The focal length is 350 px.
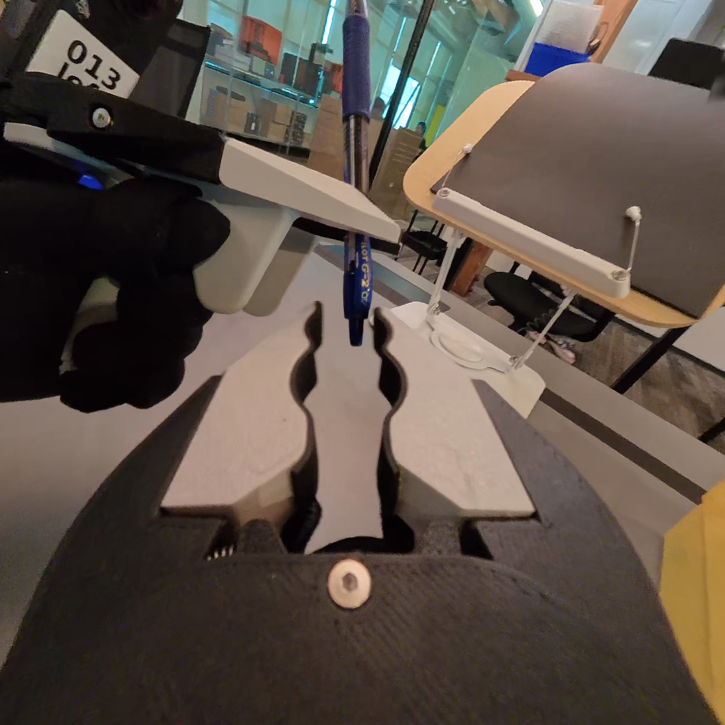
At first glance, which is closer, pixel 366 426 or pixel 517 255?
pixel 366 426

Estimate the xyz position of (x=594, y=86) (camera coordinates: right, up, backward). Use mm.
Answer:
(294, 352, -437)

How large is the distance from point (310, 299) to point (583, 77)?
46.0 cm

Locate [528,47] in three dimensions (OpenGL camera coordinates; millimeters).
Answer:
(1529, 2936, -3146)

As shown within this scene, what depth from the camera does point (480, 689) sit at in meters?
0.044

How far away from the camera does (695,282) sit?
1.045 feet

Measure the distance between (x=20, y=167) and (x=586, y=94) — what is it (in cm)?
57.5

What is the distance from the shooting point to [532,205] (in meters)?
0.375

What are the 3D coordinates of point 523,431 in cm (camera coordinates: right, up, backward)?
(3.6, -1.5, -8.2)

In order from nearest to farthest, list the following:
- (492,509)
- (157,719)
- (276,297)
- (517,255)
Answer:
(157,719), (492,509), (276,297), (517,255)

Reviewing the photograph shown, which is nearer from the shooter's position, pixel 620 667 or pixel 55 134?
pixel 620 667

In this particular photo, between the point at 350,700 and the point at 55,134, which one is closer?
the point at 350,700

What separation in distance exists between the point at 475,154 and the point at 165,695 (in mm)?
504

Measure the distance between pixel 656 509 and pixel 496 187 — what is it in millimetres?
372

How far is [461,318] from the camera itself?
0.602 m

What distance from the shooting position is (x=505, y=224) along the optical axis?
0.353 meters

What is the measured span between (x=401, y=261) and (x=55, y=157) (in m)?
3.149

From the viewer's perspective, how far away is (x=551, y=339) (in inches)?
107.54

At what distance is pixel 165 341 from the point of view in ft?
0.479

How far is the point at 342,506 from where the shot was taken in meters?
0.247

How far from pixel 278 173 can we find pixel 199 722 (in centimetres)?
12.4

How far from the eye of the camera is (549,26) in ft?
4.162

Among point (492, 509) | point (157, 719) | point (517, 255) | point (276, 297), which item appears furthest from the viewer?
point (517, 255)
